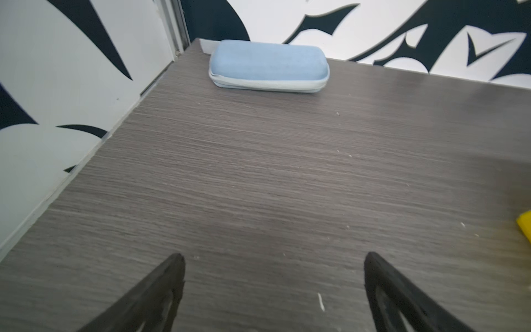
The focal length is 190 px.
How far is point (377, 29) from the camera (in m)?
0.355
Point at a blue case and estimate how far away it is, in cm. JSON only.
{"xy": [247, 65], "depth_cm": 25.7}
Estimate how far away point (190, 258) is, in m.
0.145
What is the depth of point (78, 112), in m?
0.238
